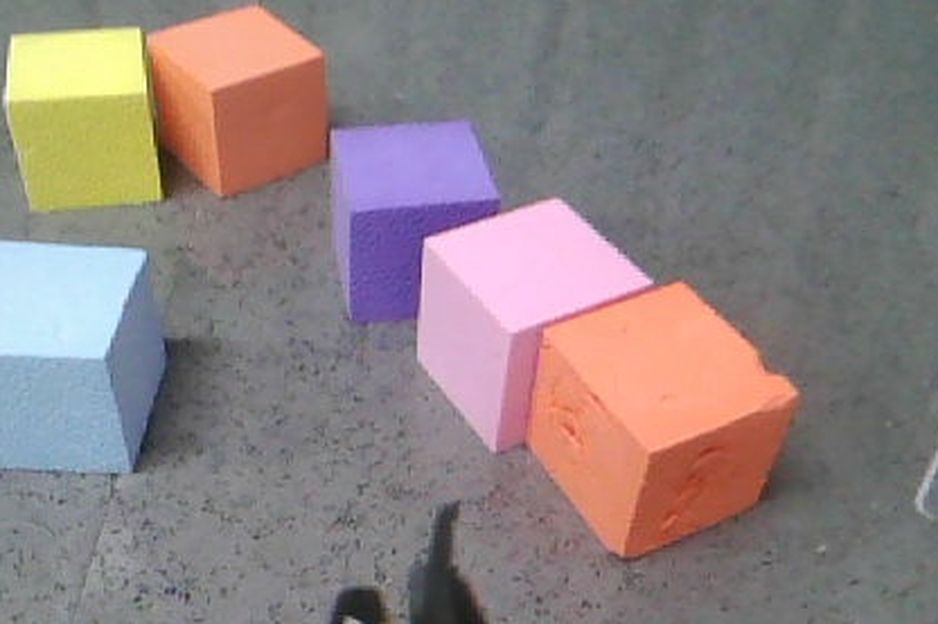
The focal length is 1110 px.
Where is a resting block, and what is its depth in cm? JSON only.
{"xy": [48, 352], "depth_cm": 36.6}
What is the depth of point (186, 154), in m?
0.539
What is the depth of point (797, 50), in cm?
64.6
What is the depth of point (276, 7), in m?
0.678
